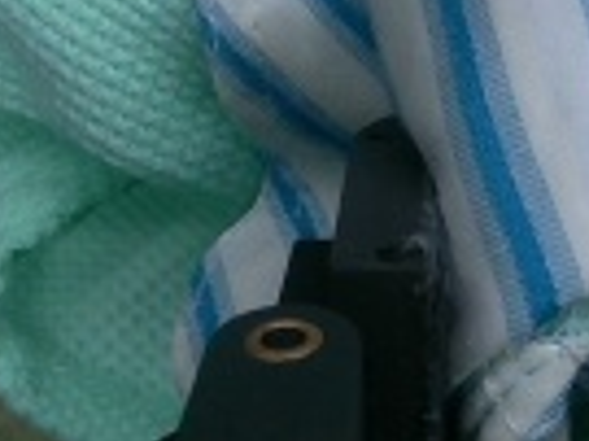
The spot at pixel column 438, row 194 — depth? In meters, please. 0.090 m
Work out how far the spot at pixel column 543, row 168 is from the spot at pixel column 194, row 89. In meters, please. 0.048 m
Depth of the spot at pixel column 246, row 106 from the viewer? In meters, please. 0.110 m
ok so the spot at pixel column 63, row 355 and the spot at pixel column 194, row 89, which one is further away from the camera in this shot the spot at pixel column 63, row 355
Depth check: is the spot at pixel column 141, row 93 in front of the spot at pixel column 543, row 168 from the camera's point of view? no
